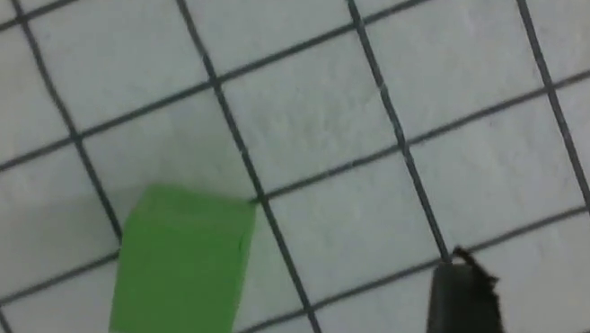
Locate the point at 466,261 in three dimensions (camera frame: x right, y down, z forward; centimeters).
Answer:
(5.6, 3.1, 26.5)

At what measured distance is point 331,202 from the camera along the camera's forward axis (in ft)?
0.861

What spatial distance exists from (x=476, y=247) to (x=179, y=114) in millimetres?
105

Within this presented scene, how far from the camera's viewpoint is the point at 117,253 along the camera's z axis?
270 mm

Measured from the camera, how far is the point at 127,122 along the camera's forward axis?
0.259 metres

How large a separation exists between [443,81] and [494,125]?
0.070 ft

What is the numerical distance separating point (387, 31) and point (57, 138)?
0.111m

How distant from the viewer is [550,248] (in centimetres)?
26.2

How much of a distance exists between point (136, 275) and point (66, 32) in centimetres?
8.0

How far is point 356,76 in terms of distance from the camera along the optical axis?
0.253 m

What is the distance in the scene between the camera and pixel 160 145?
261mm

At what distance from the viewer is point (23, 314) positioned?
27.7cm

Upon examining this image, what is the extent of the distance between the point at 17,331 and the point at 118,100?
0.087 meters

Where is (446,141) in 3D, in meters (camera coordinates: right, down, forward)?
(0.048, -0.008, 0.256)

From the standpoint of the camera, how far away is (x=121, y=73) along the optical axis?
0.256m

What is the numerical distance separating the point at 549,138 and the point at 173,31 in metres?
0.122

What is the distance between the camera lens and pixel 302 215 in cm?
26.4

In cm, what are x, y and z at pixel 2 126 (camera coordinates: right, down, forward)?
(-9.4, -1.3, 26.2)
